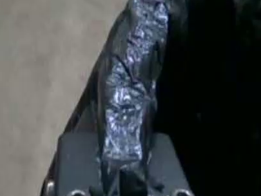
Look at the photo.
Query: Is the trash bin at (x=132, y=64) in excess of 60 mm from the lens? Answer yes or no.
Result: yes
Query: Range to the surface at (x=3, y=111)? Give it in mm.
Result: 637 mm
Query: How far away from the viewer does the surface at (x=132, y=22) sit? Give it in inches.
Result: 5.5 in
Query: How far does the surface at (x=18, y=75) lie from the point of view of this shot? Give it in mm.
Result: 727 mm
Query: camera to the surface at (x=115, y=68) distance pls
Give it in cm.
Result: 12.4 cm
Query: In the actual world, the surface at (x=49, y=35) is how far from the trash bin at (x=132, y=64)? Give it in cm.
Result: 80.0 cm
